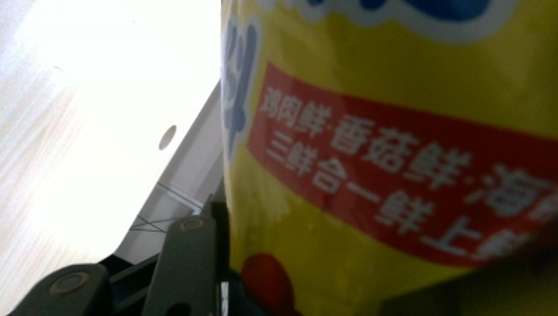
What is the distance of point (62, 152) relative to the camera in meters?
0.209

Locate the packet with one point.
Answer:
[409, 163]
